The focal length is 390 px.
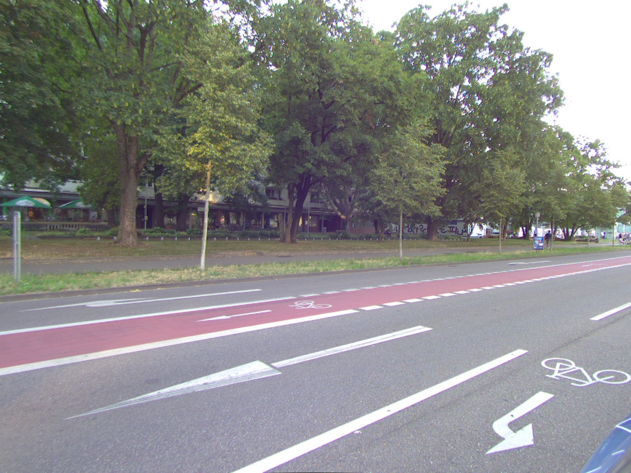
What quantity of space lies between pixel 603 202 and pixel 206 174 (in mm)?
39599

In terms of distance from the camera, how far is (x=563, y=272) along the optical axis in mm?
14906

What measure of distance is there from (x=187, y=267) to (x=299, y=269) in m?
3.81

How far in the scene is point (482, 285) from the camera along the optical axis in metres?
11.0

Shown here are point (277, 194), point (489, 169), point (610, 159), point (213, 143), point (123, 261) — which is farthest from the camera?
point (277, 194)

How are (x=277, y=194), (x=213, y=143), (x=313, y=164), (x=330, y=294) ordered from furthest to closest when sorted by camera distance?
(x=277, y=194), (x=313, y=164), (x=213, y=143), (x=330, y=294)

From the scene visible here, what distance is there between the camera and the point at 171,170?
1256 centimetres

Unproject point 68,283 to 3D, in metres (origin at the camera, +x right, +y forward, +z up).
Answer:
(-6.04, 9.55, -1.10)

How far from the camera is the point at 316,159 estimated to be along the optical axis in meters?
17.7

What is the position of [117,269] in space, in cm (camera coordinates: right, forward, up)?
(-639, 1263, -101)

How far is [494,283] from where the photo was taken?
11.7 meters

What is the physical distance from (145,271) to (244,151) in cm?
472

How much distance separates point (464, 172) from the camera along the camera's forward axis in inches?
1071

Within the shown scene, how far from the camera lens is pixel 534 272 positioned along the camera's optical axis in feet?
48.4

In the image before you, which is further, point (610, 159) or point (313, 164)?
point (610, 159)

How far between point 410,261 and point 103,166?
14.6 m

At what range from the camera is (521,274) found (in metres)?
14.0

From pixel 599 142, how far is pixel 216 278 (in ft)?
203

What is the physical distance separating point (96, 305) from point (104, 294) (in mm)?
1474

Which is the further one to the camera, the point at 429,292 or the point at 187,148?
the point at 187,148

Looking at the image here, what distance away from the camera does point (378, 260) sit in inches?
710

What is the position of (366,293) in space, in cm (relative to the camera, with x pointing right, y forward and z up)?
(122, 927, -131)

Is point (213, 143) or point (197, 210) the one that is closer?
point (213, 143)
